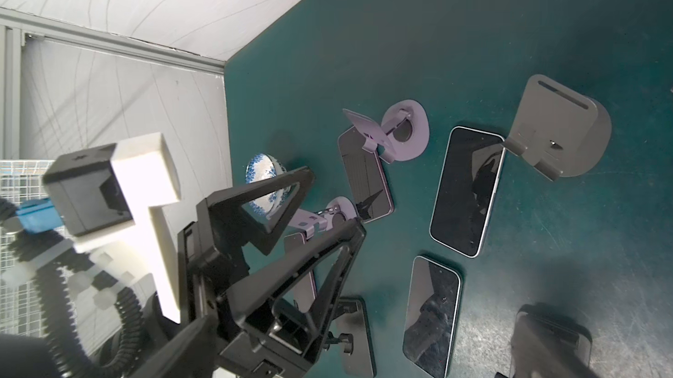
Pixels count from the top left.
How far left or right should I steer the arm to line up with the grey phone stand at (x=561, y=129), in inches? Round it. right by 7
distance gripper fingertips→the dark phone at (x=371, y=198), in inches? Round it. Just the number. 16
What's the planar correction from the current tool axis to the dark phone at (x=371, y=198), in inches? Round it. right by 1 / down by 7
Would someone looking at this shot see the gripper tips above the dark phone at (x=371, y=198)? no
